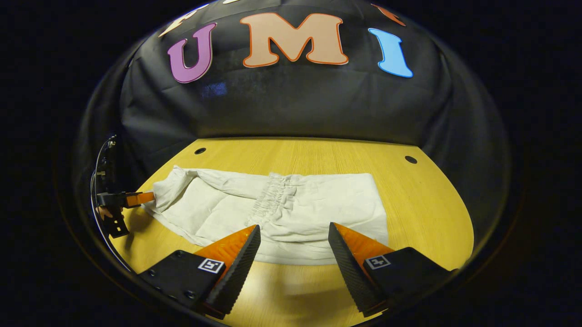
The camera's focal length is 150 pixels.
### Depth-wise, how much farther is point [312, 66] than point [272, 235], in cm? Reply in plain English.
Close to 15.7 cm.

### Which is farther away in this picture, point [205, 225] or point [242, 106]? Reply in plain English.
Point [242, 106] is the more distant one.

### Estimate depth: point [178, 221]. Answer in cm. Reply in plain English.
24.9 cm, roughly.

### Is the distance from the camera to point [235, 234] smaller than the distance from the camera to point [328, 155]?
Yep.

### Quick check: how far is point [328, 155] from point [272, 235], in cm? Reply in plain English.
approx 35.2 cm

